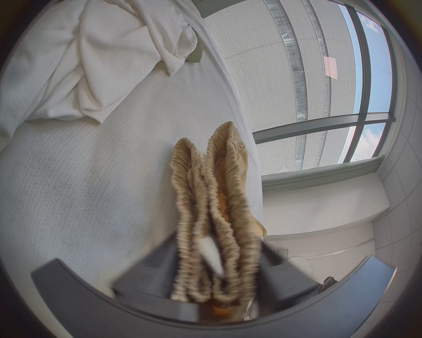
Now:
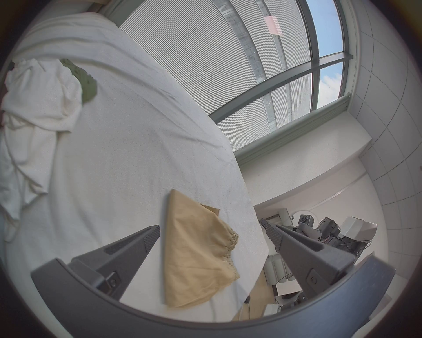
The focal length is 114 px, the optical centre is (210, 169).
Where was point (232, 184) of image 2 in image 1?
[258, 207]
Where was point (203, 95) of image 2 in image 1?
[253, 113]
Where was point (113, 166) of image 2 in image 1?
[200, 142]
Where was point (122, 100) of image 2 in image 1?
[211, 81]
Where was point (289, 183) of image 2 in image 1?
[301, 226]
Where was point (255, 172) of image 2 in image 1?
[272, 203]
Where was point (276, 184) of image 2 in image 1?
[288, 222]
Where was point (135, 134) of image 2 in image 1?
[218, 121]
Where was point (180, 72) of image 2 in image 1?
[241, 83]
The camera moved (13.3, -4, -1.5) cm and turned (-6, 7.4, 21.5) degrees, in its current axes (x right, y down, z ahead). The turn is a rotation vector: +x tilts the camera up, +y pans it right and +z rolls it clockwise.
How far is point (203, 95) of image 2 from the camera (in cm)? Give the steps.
Match in image 1: (253, 113)
Lens distortion: too large to triangulate
Estimated depth: about 111.3 cm
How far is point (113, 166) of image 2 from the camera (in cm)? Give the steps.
Match in image 1: (200, 142)
Lens distortion: too large to triangulate
Estimated depth: about 18.0 cm
